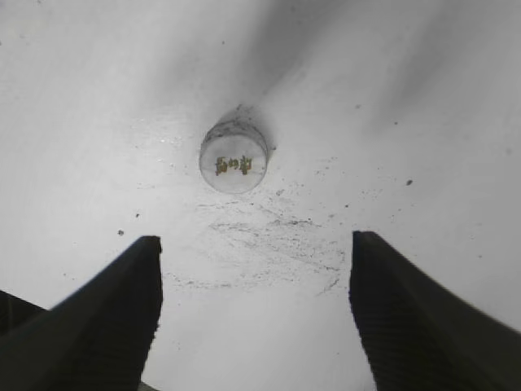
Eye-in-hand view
gripper lateral delta to the cap @ <234, 158> ... 0.9 cm to the left
Up/down (gripper camera) from the gripper's centerline to the cap @ <234, 158> ... up
range to the cap @ <234, 158> ... 16.6 cm
